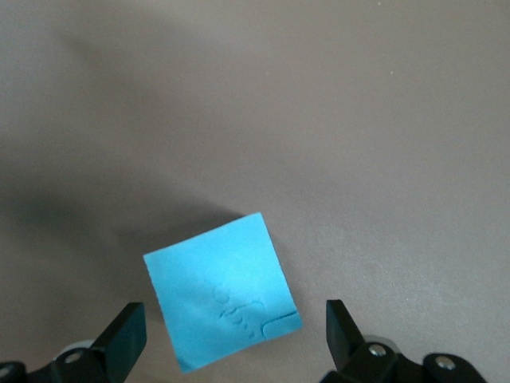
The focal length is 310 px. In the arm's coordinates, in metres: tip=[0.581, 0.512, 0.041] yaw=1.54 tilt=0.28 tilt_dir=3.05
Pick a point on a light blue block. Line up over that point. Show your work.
Light blue block: pixel (220, 283)
Spot straight below the gripper: (236, 305)
Offset right in the picture ~ -0.006 m
Offset up in the picture ~ 0.013 m
Picture right, in the arm's axes = (cos(yaw), sin(yaw)) = (cos(1.54), sin(1.54)) = (0.031, 1.000)
Picture up, in the arm's axes = (-sin(yaw), cos(yaw)) = (-1.000, 0.031)
Move = offset right * picture right + offset up * picture up = -0.006 * (0.031, 1.000) + 0.013 * (-1.000, 0.031) = (-0.013, -0.006) m
Goal = tip + move = (0.581, 0.512) + (-0.013, -0.006) = (0.568, 0.506) m
Distance to move = sqrt((-0.013)**2 + (-0.006)**2) = 0.014 m
Lined up already (within 0.02 m)? 0.014 < 0.02, so yes
